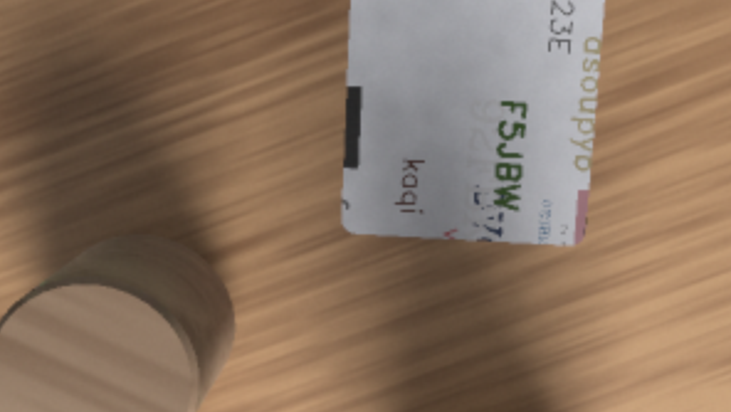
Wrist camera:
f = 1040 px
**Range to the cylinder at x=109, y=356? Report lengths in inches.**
About 8.1 inches.

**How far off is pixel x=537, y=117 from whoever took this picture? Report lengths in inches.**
About 8.7 inches.

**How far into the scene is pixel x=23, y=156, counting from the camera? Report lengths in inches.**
About 9.3 inches.

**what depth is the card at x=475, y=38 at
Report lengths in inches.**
About 8.6 inches.

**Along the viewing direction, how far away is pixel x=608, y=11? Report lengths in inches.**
About 8.5 inches.

